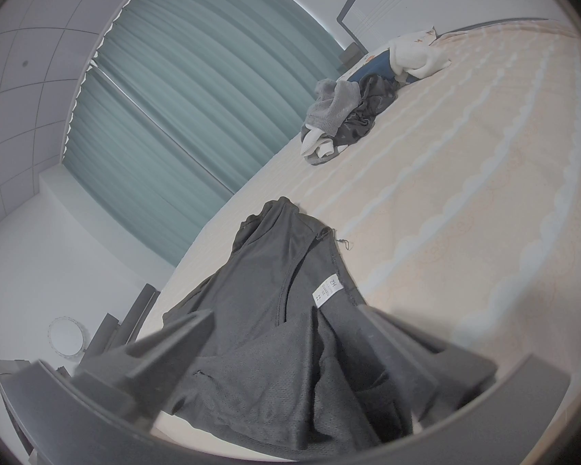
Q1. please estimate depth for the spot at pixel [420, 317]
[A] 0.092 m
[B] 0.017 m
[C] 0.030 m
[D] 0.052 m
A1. [A] 0.092 m

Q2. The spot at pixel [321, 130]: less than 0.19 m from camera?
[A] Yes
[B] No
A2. [B] No

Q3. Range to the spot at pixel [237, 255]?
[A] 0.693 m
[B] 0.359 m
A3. [B] 0.359 m

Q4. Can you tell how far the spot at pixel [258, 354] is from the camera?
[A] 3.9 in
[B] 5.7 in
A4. [B] 5.7 in

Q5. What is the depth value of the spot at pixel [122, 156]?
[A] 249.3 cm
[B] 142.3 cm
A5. [B] 142.3 cm

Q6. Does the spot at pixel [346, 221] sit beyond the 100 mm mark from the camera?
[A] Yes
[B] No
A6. [A] Yes

